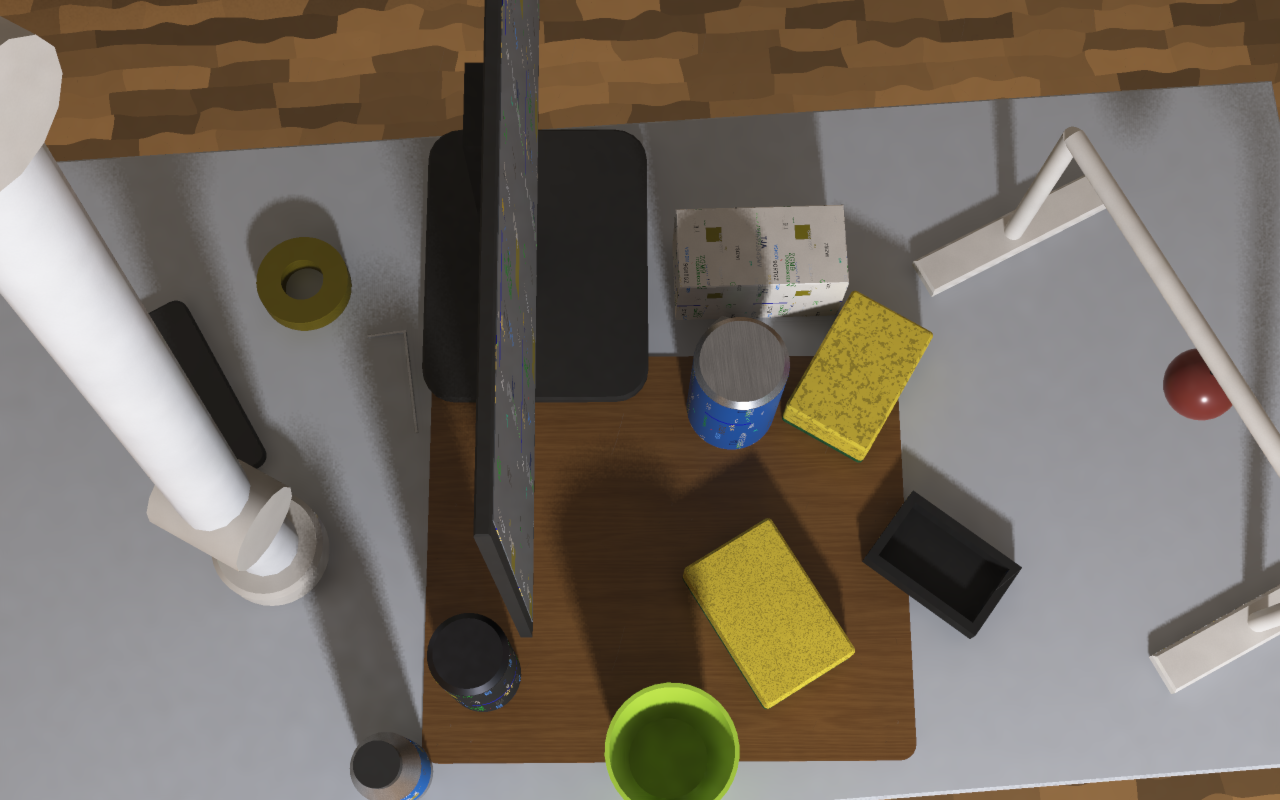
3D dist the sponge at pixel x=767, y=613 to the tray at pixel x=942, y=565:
140 mm
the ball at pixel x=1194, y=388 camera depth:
1057 mm
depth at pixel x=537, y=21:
1172 mm
